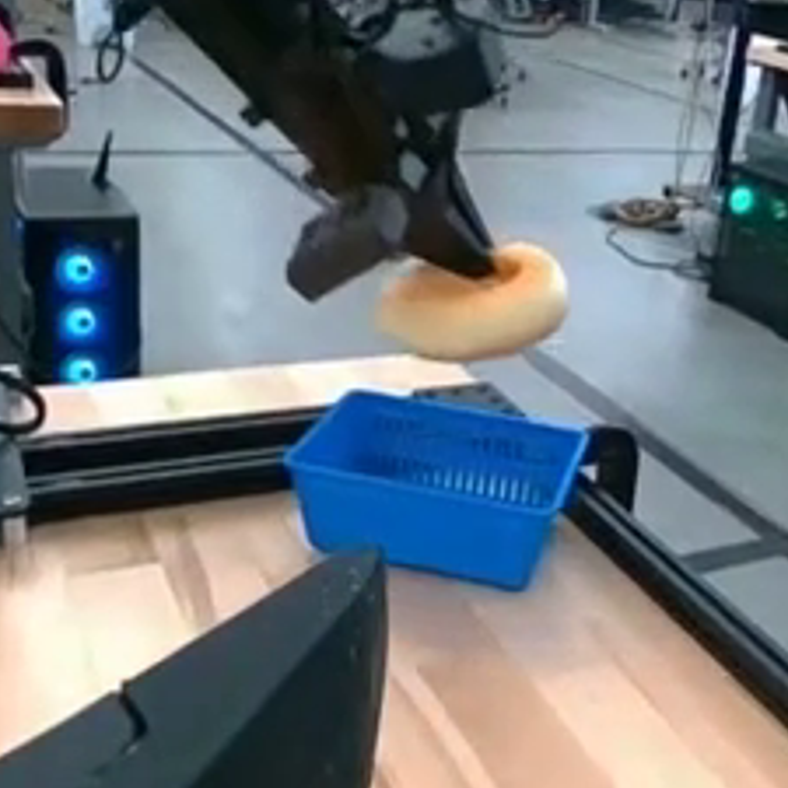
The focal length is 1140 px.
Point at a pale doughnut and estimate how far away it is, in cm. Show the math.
Position in the image: (460, 320)
Edge pixels: (380, 325), (566, 289)
Size in the image = sqrt((566 - 380)**2 + (325 - 289)**2) = 189 px
True size ~ 10.0 cm
Distance from the camera = focal length * true size / size in the image = 1140 * 10.0 / 189 = 60.3 cm
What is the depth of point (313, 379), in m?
0.857
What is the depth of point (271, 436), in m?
0.736
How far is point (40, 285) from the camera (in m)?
2.444
